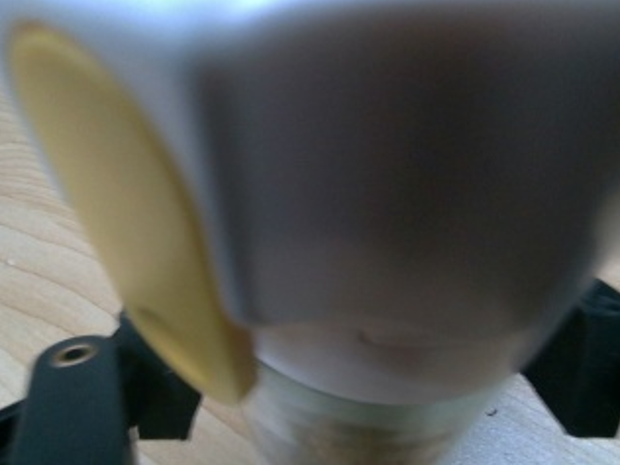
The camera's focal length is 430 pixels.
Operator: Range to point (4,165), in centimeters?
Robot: Depth: 19.3 centimeters.
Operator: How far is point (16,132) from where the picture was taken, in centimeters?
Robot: Point (16,132) sits about 21.3 centimeters away.
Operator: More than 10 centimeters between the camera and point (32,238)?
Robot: yes
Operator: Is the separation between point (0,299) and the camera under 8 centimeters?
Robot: no
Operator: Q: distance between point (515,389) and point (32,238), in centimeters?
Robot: roughly 16.6 centimeters
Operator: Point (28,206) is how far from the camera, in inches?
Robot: It's roughly 6.7 inches from the lens.
